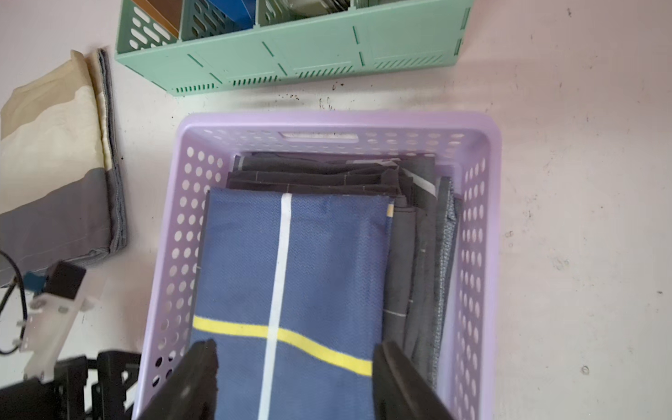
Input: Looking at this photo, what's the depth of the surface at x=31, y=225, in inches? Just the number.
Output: 15.5
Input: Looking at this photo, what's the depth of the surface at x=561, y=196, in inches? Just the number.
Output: 10.7
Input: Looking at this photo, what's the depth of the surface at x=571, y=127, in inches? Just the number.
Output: 10.8
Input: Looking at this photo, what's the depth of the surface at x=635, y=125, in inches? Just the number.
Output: 10.5
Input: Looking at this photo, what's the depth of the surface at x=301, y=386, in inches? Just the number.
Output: 8.8
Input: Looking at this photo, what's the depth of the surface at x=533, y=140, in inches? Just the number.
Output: 11.0
